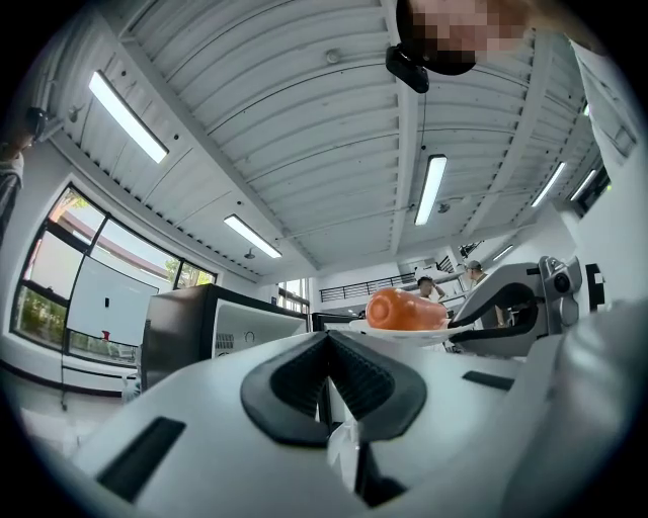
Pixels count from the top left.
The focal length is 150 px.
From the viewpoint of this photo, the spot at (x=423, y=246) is 3172 mm away.
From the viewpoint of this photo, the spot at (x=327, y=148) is 1411 mm away.
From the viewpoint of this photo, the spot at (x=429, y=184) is 1449 mm away.
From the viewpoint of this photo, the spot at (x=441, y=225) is 2693 mm away.
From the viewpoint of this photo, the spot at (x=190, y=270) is 2709 mm away.
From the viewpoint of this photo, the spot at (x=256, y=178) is 1638 mm away.
